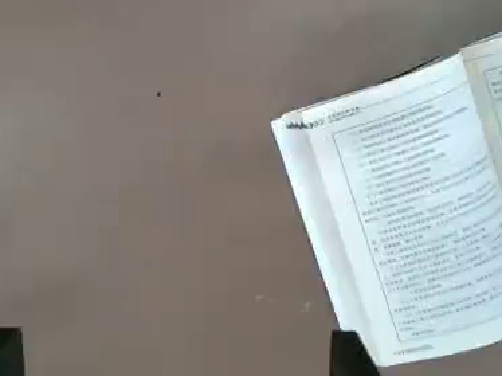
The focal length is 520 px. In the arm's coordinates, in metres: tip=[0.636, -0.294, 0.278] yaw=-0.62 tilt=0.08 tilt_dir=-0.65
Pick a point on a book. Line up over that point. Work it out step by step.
Book: at (463, 187)
Spot straight below the gripper: (177, 186)
Offset right in the picture ≈ 0.226 m
Offset up in the picture ≈ 0.002 m
Picture right, in the arm's axes = (cos(yaw), sin(yaw)) = (cos(-0.62), sin(-0.62)) = (0.814, -0.581)
Picture up, in the arm's axes = (-sin(yaw), cos(yaw)) = (0.581, 0.814)
Move = offset right × picture right + offset up × picture up = 0.226 × (0.814, -0.581) + 0.002 × (0.581, 0.814) = (0.185, -0.130) m
Goal = tip + move = (0.636, -0.294) + (0.185, -0.130) = (0.821, -0.424) m
Distance to move = √(0.185² + (-0.130)²) = 0.226 m
Lined up before the move (within 0.02 m)? 0.226 ≥ 0.02, so no
